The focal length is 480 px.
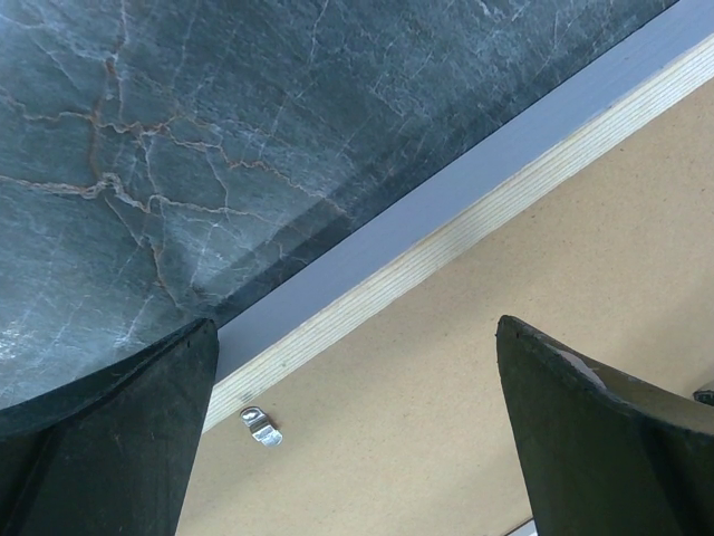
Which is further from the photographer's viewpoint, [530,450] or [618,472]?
[530,450]

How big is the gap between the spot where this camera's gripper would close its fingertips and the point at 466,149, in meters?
0.07

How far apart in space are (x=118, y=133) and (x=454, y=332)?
0.14m

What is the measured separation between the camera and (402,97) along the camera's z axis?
0.13 meters

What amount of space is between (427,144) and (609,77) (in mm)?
61

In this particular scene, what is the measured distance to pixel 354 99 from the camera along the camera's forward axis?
0.13m

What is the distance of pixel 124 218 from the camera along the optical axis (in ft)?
0.41

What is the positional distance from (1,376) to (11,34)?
9.7 centimetres

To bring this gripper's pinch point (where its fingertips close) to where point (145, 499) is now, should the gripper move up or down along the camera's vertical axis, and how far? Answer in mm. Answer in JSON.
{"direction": "down", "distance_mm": 29}

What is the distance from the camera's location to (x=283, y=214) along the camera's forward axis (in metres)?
0.14

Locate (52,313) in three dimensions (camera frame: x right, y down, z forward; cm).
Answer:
(-8.5, 1.3, 13.5)

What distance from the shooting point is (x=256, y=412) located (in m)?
0.18

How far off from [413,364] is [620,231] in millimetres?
101

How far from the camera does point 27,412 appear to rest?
8.0cm

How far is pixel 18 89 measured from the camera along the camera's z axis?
10.1cm

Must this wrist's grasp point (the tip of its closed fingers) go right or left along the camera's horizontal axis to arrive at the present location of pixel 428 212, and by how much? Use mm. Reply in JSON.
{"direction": "right", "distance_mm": 23}

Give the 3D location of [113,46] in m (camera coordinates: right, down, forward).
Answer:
(-0.052, -0.047, 0.102)

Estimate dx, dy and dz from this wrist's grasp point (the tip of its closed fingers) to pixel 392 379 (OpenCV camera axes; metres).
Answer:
(0.015, 0.026, 0.048)

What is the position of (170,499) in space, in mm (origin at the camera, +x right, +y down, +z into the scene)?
(-44, 54, 112)

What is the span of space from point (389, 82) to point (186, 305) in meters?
0.09

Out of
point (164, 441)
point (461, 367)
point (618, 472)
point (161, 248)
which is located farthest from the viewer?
point (461, 367)

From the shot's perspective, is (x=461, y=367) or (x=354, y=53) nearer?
(x=354, y=53)

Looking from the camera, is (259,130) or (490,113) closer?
(259,130)

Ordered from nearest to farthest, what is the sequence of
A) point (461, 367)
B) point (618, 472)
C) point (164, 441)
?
point (618, 472) → point (164, 441) → point (461, 367)

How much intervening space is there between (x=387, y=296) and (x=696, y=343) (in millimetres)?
239

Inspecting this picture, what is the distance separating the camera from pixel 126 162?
118 millimetres

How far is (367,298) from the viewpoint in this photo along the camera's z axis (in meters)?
0.16
